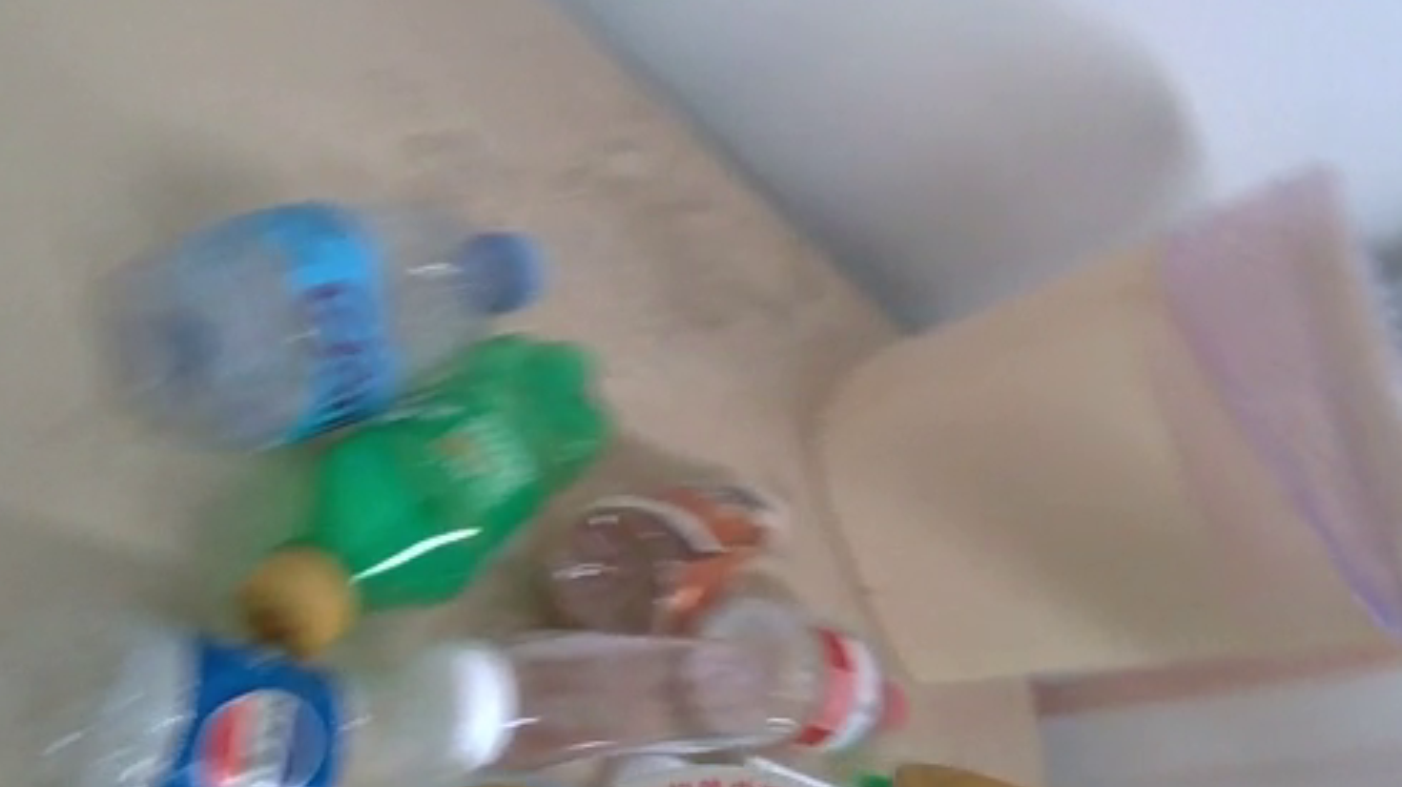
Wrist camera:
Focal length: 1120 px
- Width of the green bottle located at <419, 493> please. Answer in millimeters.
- I'd put it at 56 millimeters.
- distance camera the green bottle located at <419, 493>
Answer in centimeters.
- Looks like 33.6 centimeters.
